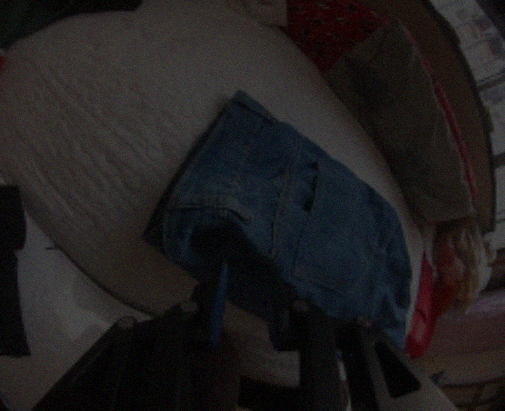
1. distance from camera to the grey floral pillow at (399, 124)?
The grey floral pillow at (399, 124) sits 40.8 centimetres from the camera.
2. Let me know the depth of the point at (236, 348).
From where the picture was taken, the point at (236, 348) is about 23.5 centimetres away.
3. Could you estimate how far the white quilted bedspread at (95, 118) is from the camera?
The range from the camera to the white quilted bedspread at (95, 118) is 14.6 centimetres.
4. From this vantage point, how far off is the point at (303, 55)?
The point at (303, 55) appears at a camera distance of 42.0 centimetres.
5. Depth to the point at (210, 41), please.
Seen from the camera, the point at (210, 41) lies at a depth of 24.3 centimetres.
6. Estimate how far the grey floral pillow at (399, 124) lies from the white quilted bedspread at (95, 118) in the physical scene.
The distance separating the white quilted bedspread at (95, 118) and the grey floral pillow at (399, 124) is roughly 60.8 centimetres.
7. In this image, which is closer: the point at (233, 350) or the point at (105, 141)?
Checking the point at (233, 350) against the point at (105, 141), the one with less depth is the point at (105, 141).
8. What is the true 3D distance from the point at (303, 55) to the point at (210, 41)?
The direct distance between the point at (303, 55) and the point at (210, 41) works out to 29.4 centimetres.
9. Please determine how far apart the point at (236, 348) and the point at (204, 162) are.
The Euclidean distance from the point at (236, 348) to the point at (204, 162) measures 24.1 centimetres.
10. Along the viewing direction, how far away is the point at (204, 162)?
The z-distance from the camera to the point at (204, 162) is 17.1 centimetres.
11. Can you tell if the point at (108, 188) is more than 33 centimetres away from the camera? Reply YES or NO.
NO
